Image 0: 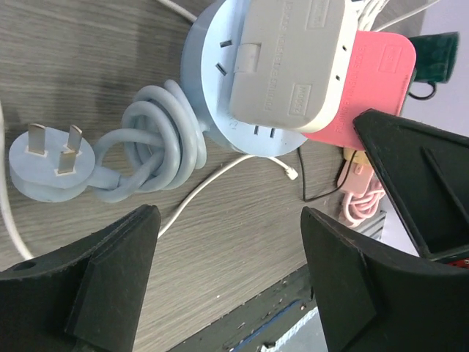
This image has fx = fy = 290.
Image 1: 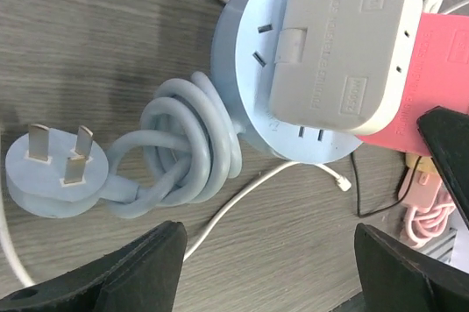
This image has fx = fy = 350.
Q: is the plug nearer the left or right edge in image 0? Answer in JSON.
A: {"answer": "left"}
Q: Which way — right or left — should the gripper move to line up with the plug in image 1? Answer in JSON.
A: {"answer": "left"}
